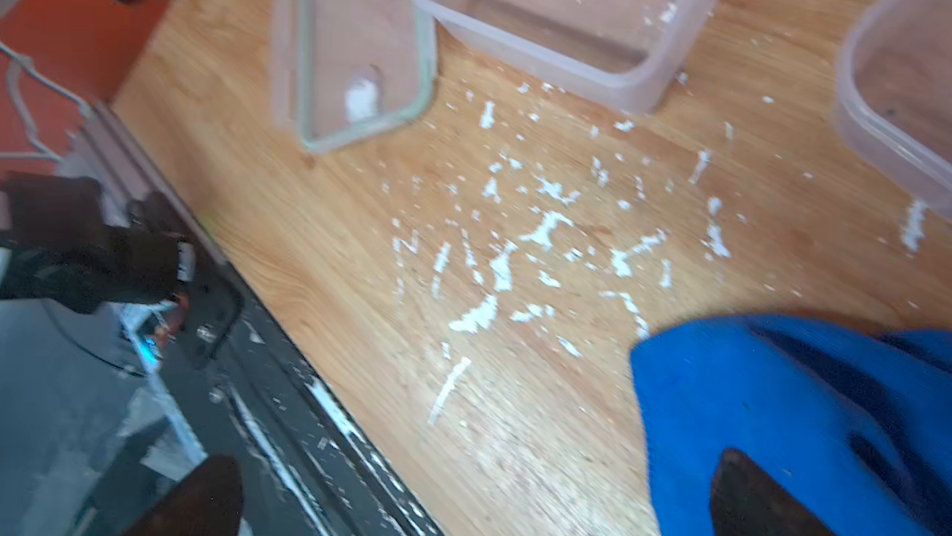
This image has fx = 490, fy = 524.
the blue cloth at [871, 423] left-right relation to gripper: Right
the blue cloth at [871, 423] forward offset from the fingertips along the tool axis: 8 cm
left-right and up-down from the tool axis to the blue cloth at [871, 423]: 17 cm right, then 8 cm down
